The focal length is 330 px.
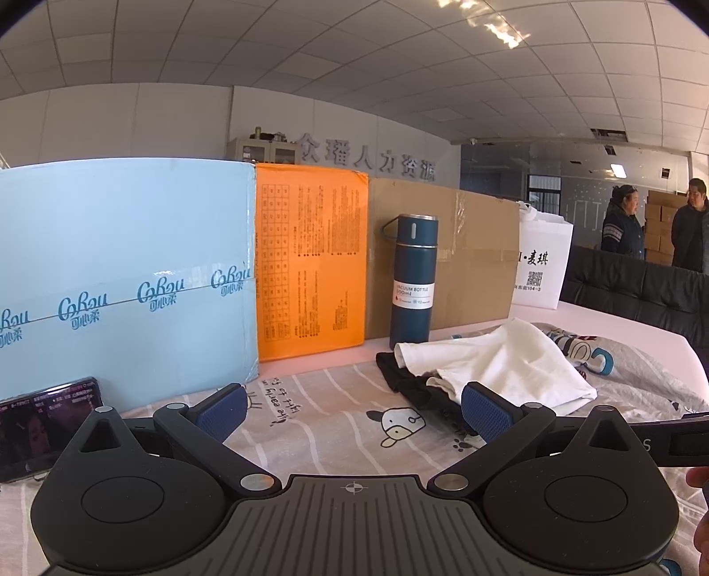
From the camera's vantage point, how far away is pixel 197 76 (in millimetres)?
2883

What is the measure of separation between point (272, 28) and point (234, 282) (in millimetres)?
3026

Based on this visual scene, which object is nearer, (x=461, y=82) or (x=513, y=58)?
(x=513, y=58)

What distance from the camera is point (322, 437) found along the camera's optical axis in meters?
0.281

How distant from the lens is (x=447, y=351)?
0.465 meters

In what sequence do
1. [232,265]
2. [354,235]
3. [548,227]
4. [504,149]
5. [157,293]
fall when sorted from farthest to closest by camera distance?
[504,149], [548,227], [354,235], [232,265], [157,293]

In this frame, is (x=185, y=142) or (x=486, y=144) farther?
(x=486, y=144)

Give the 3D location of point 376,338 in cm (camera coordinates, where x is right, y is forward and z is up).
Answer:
(3.8, 59.2, -5.8)

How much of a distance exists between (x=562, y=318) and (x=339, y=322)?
642mm

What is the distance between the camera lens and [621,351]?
35.5 cm

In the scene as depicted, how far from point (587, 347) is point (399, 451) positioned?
1.056 ft

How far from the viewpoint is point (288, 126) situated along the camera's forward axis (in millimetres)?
3954

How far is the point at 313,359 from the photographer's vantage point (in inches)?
20.03

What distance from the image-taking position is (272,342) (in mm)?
488

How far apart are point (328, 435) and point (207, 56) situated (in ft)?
12.402

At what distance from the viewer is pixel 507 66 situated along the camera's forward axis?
8.083 ft

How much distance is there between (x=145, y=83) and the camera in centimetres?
267.3

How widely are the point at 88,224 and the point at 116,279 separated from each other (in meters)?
0.062

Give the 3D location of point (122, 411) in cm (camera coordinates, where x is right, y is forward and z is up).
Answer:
(-25.3, 28.1, -11.5)

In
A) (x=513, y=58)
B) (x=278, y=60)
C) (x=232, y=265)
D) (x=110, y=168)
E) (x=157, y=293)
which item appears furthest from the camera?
(x=278, y=60)

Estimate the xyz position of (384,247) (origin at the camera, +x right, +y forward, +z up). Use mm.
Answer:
(48, 550, 97)

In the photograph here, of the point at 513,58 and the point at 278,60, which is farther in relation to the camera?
the point at 278,60

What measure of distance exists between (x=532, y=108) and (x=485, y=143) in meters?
2.076
